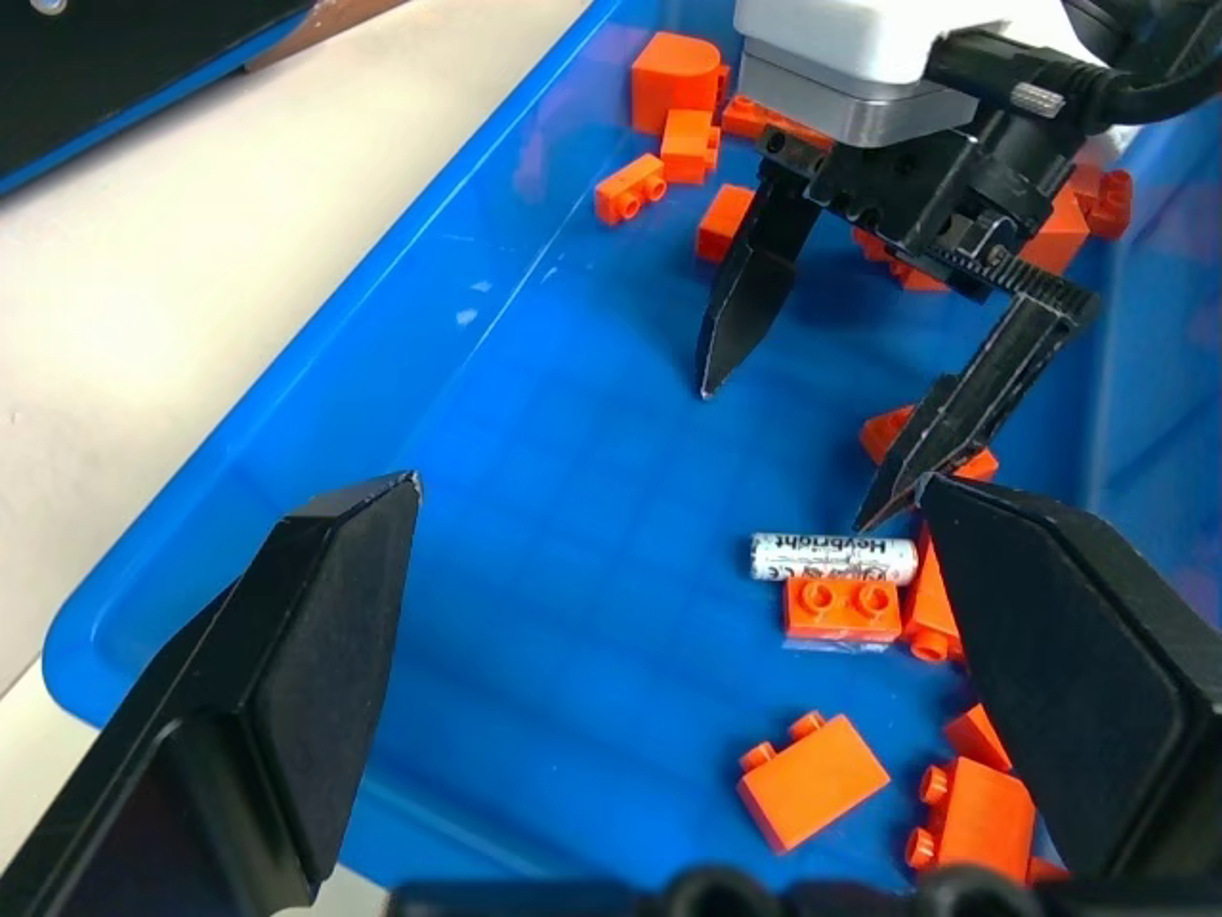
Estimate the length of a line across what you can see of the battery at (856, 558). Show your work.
True span: about 4.2 cm
Edge pixels: (750, 555), (914, 561)
Span in the image = sqrt((914 - 750)^2 + (561 - 555)^2) = 164 px
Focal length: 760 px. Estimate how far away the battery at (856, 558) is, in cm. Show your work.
Depth = focal length * true span / span in the image = 760 * 4.2 / 164 = 19.5 cm
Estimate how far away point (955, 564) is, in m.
0.093
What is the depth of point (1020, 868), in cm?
15.9
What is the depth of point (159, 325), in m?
0.267
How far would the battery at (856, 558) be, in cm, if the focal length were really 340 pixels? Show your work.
Depth = focal length * true span / span in the image = 340 * 4.2 / 164 = 8.7 cm
